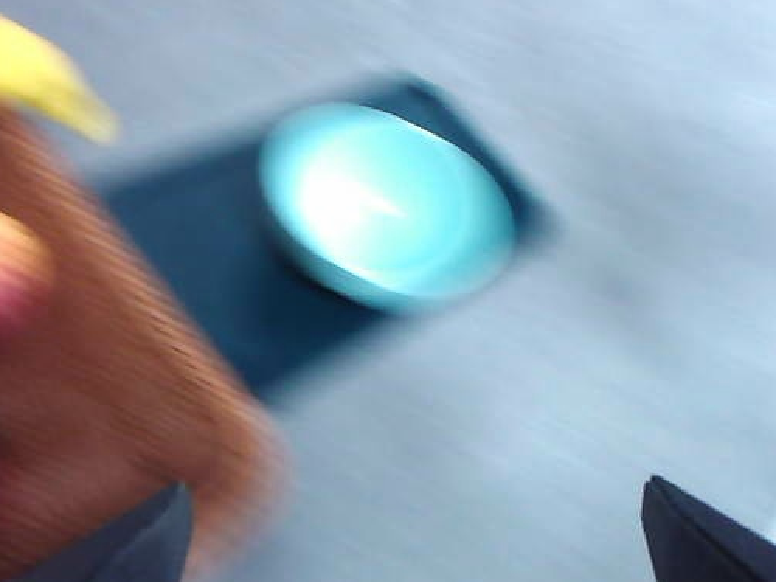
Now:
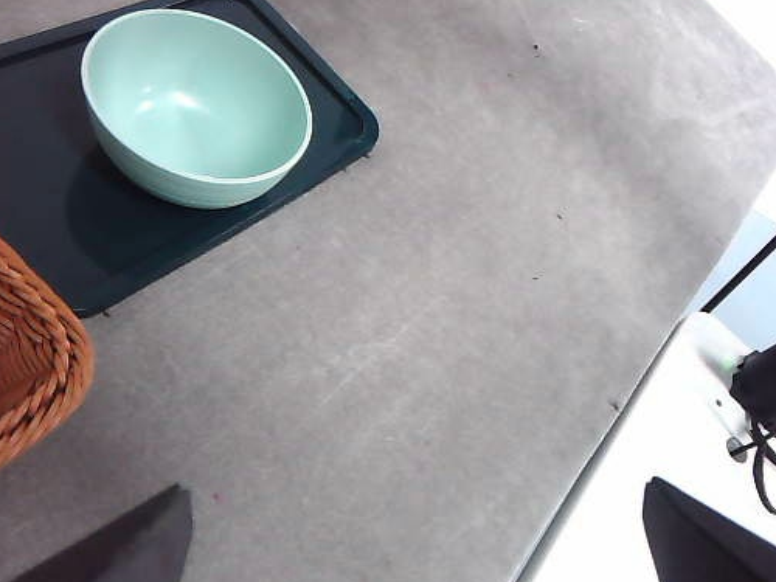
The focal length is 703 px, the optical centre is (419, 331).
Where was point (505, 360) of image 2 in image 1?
[682, 476]
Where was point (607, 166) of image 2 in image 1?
out of view
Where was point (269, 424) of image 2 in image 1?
[442, 533]
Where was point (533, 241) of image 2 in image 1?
[711, 344]
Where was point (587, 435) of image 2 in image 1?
hidden
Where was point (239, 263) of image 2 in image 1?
[417, 361]
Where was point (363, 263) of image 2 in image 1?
[536, 363]
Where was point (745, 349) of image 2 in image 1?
out of view
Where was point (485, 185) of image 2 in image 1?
[660, 282]
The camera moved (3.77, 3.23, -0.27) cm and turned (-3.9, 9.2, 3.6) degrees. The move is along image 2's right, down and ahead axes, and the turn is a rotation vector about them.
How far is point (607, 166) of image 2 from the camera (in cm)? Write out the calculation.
In image 1: out of view, so can't triangulate
Depth ≈ 62.3 cm
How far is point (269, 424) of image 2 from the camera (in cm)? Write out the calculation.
In image 1: (442, 533)
Lens distortion: small
Without the rotation = (442, 533) rotated by (3.9, -9.2, -3.6) degrees = (340, 485)
Shift in x = 340 - 269 = 71 px
Pixels from centre = 340 - 419 = -79 px
Depth = (focal length · move right - pixels from centre · move ahead) / shift = (703 · 3.77 - (-79) · (-0.27)) / 71 = (2650.31 - 21.33) / 71 = 2628.98 / 71 = 37.0 cm
